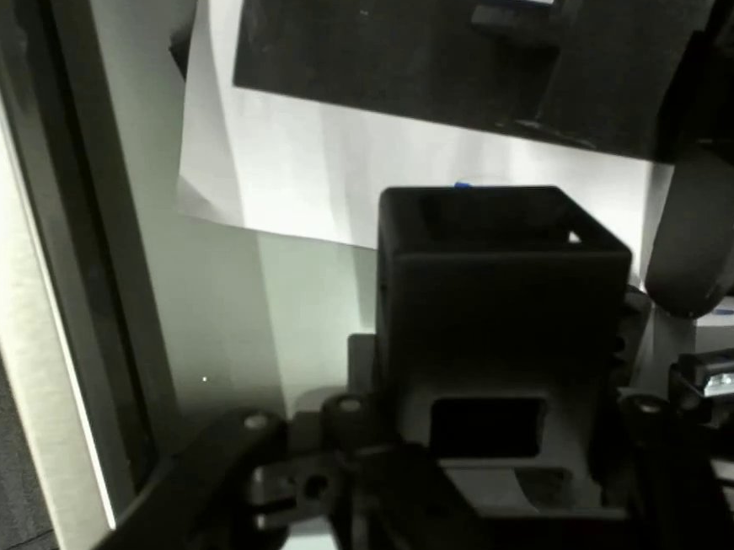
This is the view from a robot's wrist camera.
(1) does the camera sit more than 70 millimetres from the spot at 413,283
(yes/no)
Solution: yes
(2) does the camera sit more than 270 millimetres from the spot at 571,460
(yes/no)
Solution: no
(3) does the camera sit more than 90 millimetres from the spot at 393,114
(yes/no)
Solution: yes
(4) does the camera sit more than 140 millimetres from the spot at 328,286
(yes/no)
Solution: yes
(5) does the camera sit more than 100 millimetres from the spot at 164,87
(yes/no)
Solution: yes
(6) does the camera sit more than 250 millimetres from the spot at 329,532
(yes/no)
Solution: no
